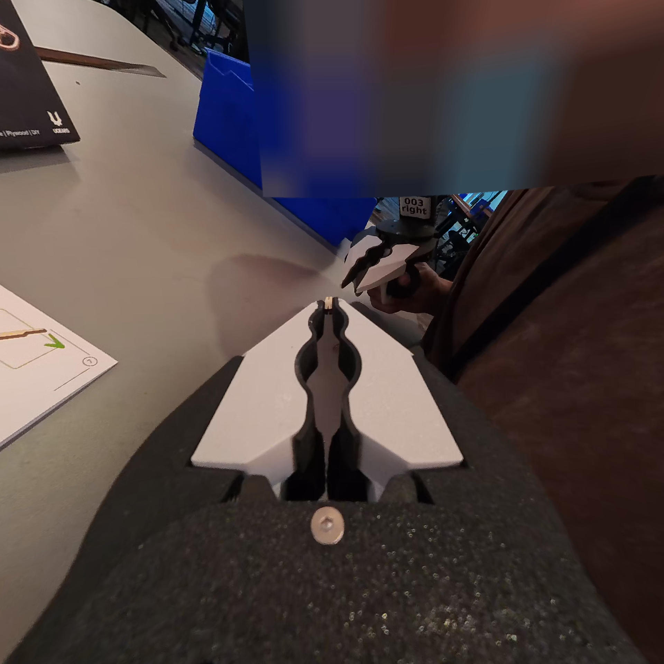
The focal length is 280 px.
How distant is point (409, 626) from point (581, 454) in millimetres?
228

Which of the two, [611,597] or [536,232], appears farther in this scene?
[536,232]

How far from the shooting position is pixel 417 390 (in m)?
0.08

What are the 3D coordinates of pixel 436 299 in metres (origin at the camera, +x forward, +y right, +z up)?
(0.386, 0.145, 0.045)

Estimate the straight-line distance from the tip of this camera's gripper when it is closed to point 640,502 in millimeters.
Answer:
215

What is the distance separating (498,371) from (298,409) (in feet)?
0.79

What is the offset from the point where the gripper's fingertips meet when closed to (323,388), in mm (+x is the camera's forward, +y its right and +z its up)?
(106, -8, -67)

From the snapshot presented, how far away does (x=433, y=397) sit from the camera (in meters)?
0.08

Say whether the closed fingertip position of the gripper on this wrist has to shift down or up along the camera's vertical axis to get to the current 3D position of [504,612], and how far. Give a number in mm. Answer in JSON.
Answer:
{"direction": "down", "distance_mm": 55}

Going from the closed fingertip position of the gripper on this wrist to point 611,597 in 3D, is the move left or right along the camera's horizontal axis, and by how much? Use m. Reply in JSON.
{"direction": "right", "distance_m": 0.159}

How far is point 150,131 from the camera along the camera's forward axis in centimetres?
34.8

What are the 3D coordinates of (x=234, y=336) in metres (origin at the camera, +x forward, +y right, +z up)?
(0.232, -0.081, -0.004)

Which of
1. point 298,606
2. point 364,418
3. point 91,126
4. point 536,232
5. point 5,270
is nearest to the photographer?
point 298,606

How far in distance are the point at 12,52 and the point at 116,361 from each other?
232 mm

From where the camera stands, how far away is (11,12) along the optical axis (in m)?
0.19

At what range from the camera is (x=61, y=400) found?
0.14 metres

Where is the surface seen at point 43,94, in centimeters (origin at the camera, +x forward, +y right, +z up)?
(21.1, -21.8, 17.9)

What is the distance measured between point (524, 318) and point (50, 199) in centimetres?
39.4

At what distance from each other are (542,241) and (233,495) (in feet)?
1.03

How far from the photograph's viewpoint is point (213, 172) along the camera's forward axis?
1.253ft

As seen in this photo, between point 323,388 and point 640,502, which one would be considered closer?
point 640,502

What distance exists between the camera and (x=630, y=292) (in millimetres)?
204

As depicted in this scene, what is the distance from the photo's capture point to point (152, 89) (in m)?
0.42

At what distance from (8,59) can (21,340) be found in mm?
205

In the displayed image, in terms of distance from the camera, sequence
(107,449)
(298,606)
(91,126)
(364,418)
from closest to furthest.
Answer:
(298,606) < (364,418) < (107,449) < (91,126)

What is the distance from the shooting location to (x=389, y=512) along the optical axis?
52mm
